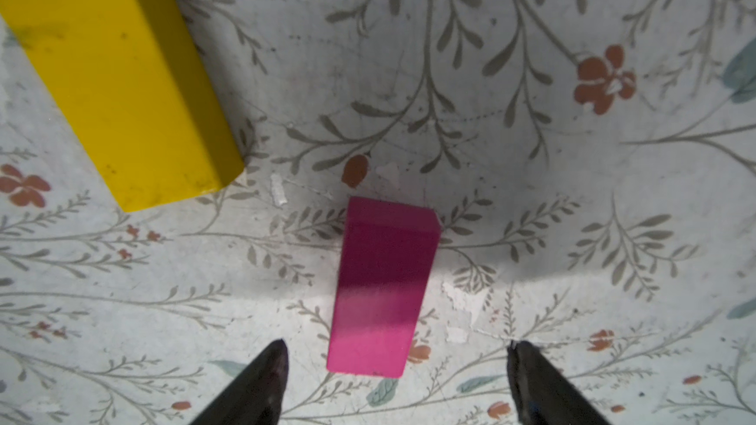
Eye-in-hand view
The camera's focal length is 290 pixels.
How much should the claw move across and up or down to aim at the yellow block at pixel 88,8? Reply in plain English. 70 millimetres to the left and 93 millimetres up to line up with the yellow block at pixel 88,8.
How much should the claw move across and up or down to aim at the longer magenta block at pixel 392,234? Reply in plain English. 5 millimetres to the left and 37 millimetres up to line up with the longer magenta block at pixel 392,234.
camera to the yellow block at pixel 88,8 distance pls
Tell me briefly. Looks like 64 millimetres.
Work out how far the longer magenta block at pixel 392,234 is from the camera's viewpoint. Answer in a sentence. That's 89 millimetres.
